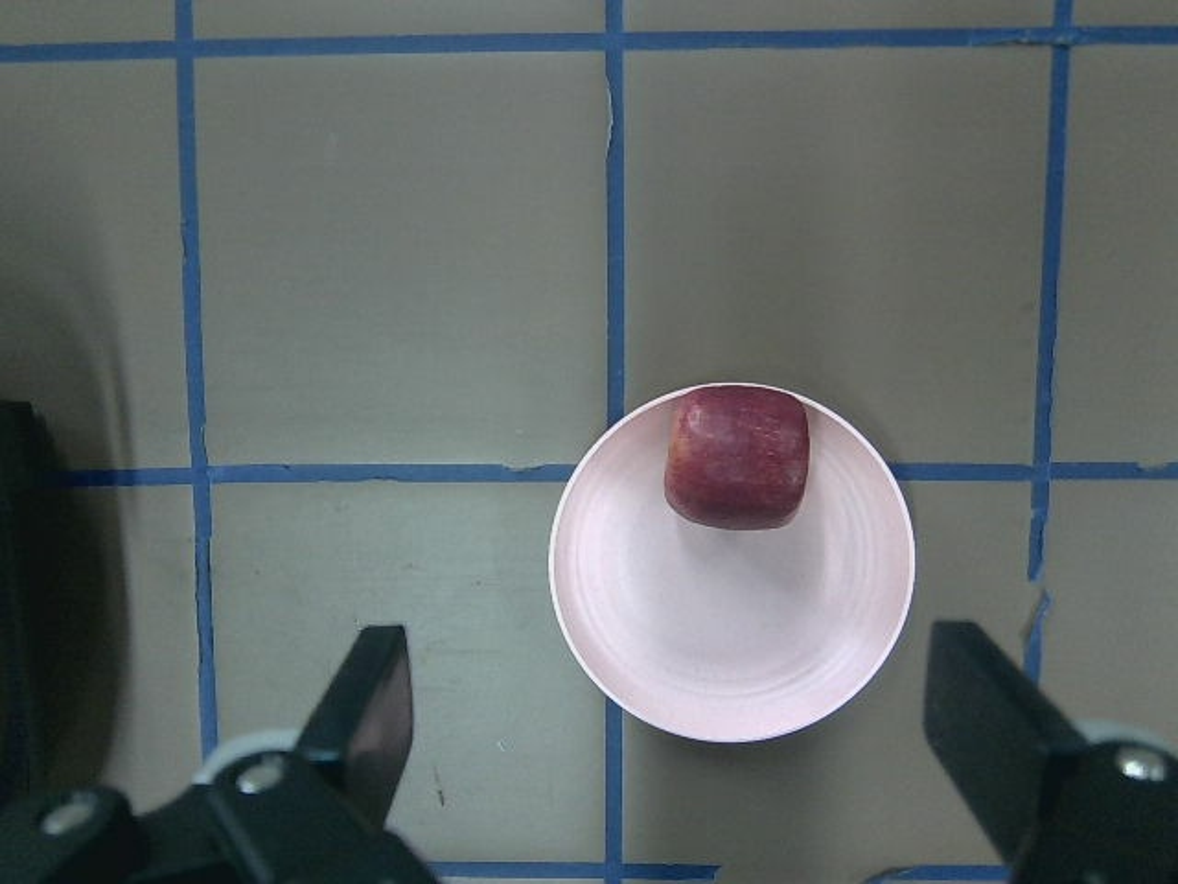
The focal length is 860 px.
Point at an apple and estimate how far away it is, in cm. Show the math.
Location: (739, 455)
Edge pixels: (730, 527), (745, 386)
Apparent size = √((745 − 730)² + (527 − 386)²) = 142 px
Physical size ≈ 6.9 cm
Distance from the camera = focal length × physical size / apparent size = 860 × 6.9 / 142 = 41.8 cm
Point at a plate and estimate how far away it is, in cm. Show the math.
Location: (726, 636)
Edge pixels: (548, 556), (914, 576)
Apparent size = √((914 − 548)² + (576 − 556)²) = 367 px
Physical size ≈ 19.5 cm
Distance from the camera = focal length × physical size / apparent size = 860 × 19.5 / 367 = 45.7 cm
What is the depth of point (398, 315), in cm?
48.0
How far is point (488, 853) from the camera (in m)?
0.506
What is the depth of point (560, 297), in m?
0.477
